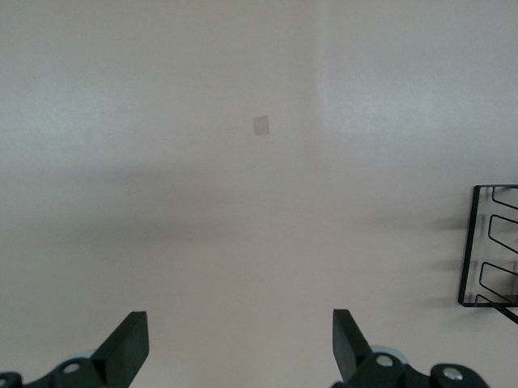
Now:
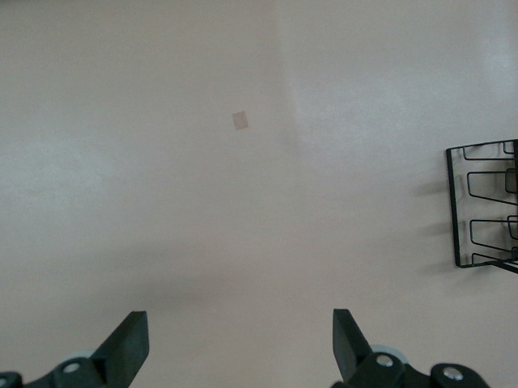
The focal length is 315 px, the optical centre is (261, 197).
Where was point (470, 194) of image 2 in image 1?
[489, 236]
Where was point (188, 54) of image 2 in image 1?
[212, 43]
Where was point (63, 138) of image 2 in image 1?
[66, 120]
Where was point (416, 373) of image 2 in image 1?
on the gripper
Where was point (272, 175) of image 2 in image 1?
[287, 188]
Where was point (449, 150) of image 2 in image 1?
[478, 187]
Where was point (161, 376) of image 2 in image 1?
[151, 367]
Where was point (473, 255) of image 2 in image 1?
[478, 296]
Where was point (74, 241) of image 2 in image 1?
[73, 229]
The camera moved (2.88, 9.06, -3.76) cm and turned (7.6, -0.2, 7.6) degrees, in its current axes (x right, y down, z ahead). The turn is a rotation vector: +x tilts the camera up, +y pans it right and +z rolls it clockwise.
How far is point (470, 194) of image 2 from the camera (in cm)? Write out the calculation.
Same point in image 1: (489, 236)
Lens distortion: small
With the camera's turn undone = (489, 236) rotated by (-7.6, 0.2, -7.6) degrees = (501, 248)
Disparity in y = 248 - 194 = 54 px
Pixels from centre = 248 - 197 = 51 px
Depth = (focal length * move down - pixels from centre * move ahead) / disparity = (315 * 9.06 - 51 * (-3.76)) / 54 = (2853.9 - (-191.76)) / 54 = 3045.66 / 54 = 56.4 cm
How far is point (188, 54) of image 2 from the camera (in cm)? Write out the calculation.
Same point in image 1: (212, 43)
Lens distortion: small
With the camera's turn undone = (212, 43) rotated by (-7.6, 0.2, -7.6) degrees = (199, 99)
Disparity in y = 99 - 54 = 45 px
Pixels from centre = 99 - 197 = -98 px
Depth = (focal length * move down - pixels from centre * move ahead) / disparity = (315 * 9.06 - (-98) * (-3.76)) / 45 = (2853.9 - 368.48) / 45 = 2485.42 / 45 = 55.2 cm
